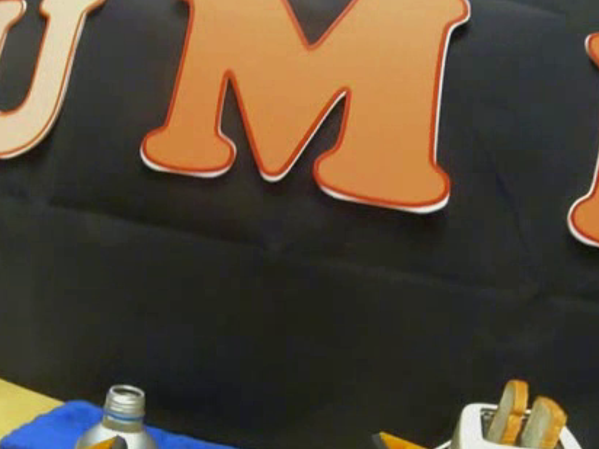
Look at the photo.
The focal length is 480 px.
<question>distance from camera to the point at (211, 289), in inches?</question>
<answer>20.6</answer>
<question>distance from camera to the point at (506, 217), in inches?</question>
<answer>18.6</answer>
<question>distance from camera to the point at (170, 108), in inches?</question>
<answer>20.4</answer>
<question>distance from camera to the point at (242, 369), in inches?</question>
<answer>20.5</answer>
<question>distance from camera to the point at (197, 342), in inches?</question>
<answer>20.7</answer>
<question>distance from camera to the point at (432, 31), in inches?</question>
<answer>18.6</answer>
